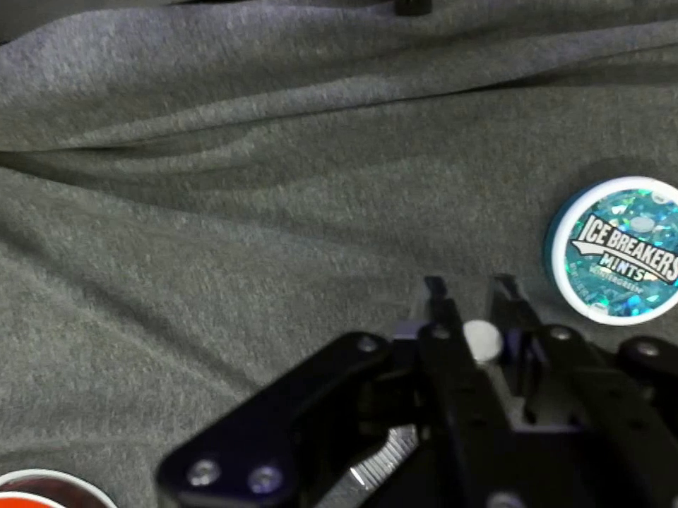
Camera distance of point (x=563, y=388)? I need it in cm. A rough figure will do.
The camera's distance to point (x=563, y=388) comes out to 10 cm.
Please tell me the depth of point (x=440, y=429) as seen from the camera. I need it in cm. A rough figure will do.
Measured from the camera, point (x=440, y=429) is 9 cm away.
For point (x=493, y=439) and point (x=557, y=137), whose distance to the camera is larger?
Comparing point (x=493, y=439) with point (x=557, y=137), the object at greater depth is point (x=557, y=137).
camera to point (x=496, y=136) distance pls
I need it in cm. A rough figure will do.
Along the camera's viewing axis, point (x=496, y=136) is 26 cm out.
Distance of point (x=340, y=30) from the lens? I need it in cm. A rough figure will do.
The depth of point (x=340, y=30) is 24 cm.
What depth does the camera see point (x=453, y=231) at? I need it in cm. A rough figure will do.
Along the camera's viewing axis, point (x=453, y=231) is 27 cm out.
